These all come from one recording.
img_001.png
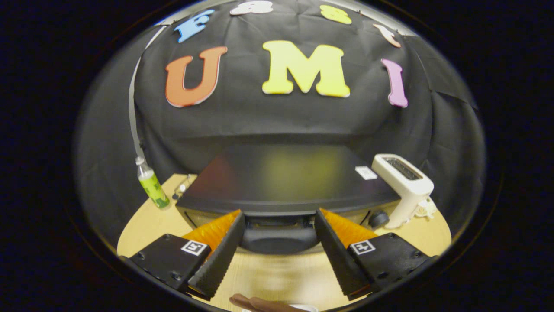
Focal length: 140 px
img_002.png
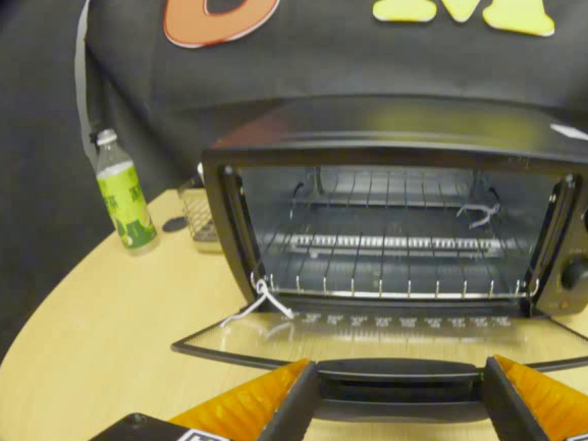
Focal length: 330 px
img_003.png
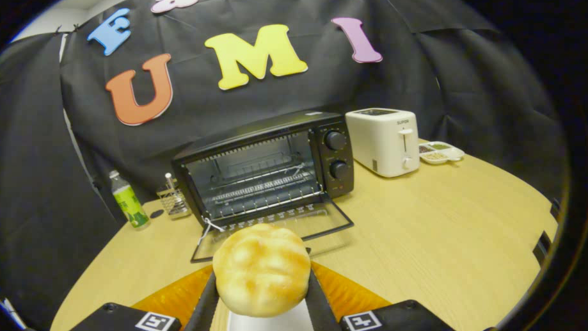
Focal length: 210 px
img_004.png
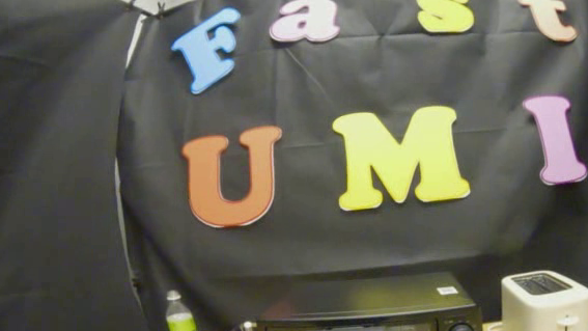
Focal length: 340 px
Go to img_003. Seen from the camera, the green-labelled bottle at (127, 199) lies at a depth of 43 cm.
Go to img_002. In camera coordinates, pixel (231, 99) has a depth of 60 cm.
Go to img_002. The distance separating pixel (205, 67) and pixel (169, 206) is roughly 31 cm.
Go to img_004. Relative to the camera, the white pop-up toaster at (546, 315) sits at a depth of 35 cm.
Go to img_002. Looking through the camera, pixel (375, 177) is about 44 cm away.
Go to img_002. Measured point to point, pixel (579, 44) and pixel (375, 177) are 51 cm apart.
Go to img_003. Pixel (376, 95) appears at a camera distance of 81 cm.
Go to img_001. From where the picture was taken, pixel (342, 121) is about 49 cm away.
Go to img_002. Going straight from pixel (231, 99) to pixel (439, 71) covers 39 cm.
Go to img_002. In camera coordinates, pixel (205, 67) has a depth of 59 cm.
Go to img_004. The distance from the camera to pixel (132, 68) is 118 cm.
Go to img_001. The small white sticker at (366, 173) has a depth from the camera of 21 cm.
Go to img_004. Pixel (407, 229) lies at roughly 80 cm from the camera.
